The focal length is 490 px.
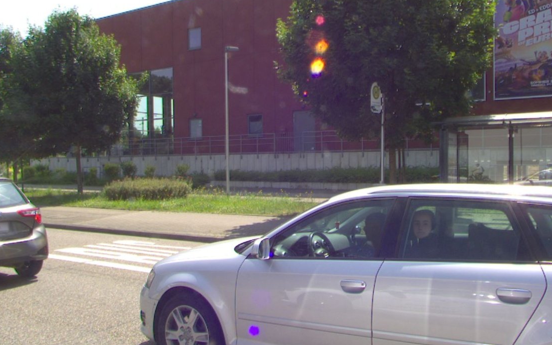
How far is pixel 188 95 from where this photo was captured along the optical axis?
109ft

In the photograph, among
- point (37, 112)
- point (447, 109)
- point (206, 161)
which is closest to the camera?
point (447, 109)

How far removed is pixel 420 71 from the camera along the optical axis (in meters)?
12.4

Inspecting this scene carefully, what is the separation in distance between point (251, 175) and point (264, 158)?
4.25 feet

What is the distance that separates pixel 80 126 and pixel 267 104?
11.8 meters

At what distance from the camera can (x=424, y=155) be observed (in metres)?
23.3

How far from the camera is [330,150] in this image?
27753 mm

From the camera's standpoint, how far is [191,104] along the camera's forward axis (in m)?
33.3

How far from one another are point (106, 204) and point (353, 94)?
999 centimetres

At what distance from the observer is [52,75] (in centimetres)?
2059

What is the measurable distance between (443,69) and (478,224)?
9393mm

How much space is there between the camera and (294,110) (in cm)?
2889

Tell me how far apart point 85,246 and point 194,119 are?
23361mm

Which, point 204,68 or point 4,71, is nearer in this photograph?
point 4,71

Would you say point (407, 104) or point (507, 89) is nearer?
point (407, 104)

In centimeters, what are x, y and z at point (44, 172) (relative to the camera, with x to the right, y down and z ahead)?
(-1658, -2, 3556)

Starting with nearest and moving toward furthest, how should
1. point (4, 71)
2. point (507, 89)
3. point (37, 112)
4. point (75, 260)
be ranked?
point (75, 260), point (37, 112), point (507, 89), point (4, 71)

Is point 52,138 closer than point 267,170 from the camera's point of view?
Yes

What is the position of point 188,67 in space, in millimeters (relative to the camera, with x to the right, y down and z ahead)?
(-5907, -6867, 33347)

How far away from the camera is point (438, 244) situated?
12.9 ft

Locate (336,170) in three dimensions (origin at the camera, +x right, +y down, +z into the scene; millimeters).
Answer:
(3074, -110, 25021)

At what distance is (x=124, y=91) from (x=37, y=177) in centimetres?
1768

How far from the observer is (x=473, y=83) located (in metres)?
13.6
